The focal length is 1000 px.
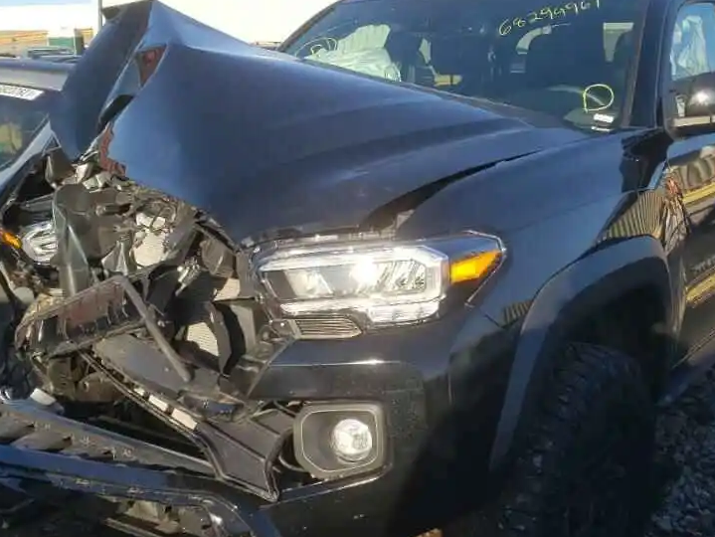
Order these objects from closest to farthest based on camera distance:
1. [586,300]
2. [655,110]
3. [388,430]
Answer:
[388,430] < [586,300] < [655,110]

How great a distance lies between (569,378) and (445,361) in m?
0.54

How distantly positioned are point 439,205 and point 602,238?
0.58 meters

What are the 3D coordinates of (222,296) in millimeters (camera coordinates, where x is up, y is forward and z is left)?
(-75, 2612, 356)

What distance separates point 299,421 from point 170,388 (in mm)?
404

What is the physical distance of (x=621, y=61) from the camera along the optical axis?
3380mm

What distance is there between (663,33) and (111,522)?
7.93 feet

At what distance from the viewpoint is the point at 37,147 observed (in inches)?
206

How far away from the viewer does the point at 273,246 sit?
2.30 metres

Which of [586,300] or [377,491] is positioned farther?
[586,300]

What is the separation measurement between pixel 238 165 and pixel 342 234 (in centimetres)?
41

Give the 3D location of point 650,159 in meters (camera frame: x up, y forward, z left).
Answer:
(0.33, 3.05, -0.89)

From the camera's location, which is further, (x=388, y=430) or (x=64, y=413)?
(x=64, y=413)

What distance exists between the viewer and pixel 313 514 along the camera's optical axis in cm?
218

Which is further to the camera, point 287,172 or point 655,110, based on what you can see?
point 655,110

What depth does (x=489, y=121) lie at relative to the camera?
9.56 feet

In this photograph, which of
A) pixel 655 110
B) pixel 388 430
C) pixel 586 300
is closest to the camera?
pixel 388 430

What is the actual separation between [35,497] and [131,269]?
673 millimetres

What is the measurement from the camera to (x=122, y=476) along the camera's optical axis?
2.34 metres

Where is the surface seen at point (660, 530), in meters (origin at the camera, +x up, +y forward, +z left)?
(-0.94, 3.53, -1.08)

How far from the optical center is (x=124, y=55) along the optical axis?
10.7 feet

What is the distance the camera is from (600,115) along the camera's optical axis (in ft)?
10.5

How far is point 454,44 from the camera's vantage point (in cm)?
375
